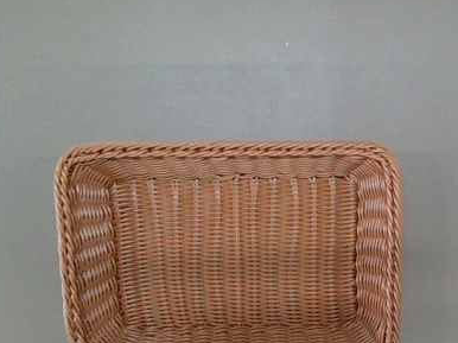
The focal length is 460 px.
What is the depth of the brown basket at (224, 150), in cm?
43.8
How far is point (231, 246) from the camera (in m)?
0.514
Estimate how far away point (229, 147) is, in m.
0.436
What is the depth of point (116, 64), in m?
0.489
